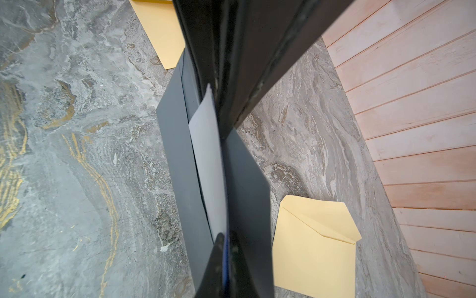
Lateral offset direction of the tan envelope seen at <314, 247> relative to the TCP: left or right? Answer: right
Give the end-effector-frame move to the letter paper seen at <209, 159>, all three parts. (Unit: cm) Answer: 1.2 left / 3.9 up / 2.0 forward
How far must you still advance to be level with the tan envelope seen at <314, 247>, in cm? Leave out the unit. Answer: 13.3
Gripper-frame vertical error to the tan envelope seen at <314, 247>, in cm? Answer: 20.0 down
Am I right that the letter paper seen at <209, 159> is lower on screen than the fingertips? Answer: no
